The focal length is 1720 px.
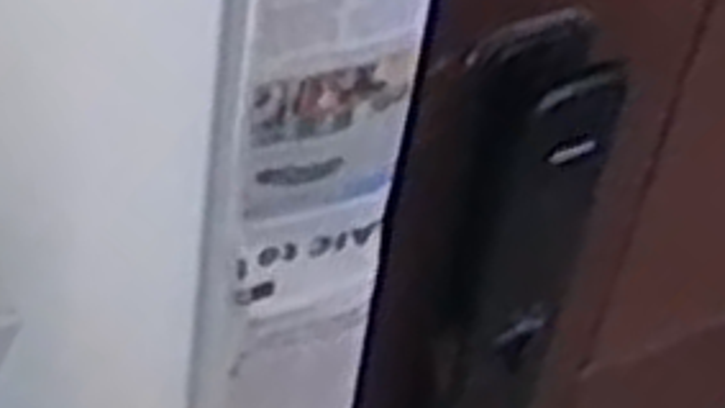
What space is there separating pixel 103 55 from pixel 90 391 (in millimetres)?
237

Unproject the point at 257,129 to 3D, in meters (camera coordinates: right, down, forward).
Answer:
(-0.052, -0.037, 0.852)

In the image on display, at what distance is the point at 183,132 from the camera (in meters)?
0.96

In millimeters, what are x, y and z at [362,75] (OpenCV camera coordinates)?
(0, -63, 852)

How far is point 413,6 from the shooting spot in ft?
2.75

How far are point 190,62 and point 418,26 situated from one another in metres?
0.15

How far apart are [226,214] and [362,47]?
0.12 meters

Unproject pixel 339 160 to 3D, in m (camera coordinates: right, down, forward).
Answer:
(-0.012, -0.023, 0.897)

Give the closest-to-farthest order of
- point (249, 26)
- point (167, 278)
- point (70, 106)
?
point (249, 26) < point (70, 106) < point (167, 278)

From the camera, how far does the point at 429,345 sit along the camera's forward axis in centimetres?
106.8

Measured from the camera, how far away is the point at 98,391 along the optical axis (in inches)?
41.37

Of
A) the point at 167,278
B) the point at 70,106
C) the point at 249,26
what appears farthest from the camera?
the point at 167,278

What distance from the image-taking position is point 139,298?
39.72 inches

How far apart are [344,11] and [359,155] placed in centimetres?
10.8

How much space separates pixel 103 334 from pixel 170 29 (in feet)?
0.66

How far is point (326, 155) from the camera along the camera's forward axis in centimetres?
88.6

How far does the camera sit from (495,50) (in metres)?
0.94

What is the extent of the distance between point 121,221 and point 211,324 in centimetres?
7.7

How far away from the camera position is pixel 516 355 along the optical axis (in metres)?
1.03

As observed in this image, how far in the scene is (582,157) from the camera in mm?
950

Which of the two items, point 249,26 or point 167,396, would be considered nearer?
point 249,26

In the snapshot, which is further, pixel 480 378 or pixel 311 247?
pixel 480 378

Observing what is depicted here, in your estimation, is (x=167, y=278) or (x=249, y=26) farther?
(x=167, y=278)
